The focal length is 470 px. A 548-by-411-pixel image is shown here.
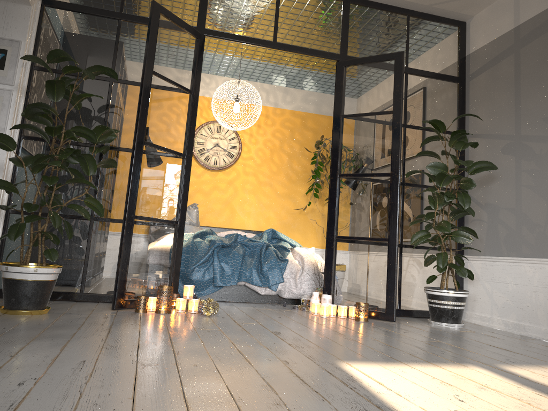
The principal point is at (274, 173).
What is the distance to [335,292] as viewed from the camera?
13.4 ft

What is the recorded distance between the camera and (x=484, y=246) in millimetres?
4269

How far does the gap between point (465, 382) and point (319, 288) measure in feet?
7.63

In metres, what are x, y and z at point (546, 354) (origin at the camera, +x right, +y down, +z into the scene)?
(1.65, 1.10, 2.87)

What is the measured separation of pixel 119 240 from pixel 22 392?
2.35m

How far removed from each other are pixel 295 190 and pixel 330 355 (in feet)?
15.3

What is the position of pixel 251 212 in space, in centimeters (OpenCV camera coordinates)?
(-32, 57, 677)

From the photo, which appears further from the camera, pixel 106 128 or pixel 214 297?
pixel 214 297

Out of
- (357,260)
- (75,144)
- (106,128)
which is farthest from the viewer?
(357,260)

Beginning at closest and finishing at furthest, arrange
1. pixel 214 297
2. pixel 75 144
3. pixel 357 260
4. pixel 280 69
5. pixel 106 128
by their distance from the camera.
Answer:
pixel 106 128 → pixel 75 144 → pixel 357 260 → pixel 214 297 → pixel 280 69

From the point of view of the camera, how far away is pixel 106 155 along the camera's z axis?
382cm

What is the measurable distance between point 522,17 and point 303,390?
3.85m

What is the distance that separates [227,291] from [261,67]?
3308mm

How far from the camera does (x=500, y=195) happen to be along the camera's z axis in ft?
13.6

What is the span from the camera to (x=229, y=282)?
13.9ft

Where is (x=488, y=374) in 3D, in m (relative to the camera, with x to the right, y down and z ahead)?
(1.01, 0.94, 2.22)

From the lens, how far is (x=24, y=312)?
283cm

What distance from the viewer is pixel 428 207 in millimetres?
4253

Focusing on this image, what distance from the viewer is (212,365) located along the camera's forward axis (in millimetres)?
1969

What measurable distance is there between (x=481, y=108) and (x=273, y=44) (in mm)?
2078

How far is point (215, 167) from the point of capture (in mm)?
6691

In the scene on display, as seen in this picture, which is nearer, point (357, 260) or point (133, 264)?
point (133, 264)

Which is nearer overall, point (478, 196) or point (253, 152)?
point (478, 196)
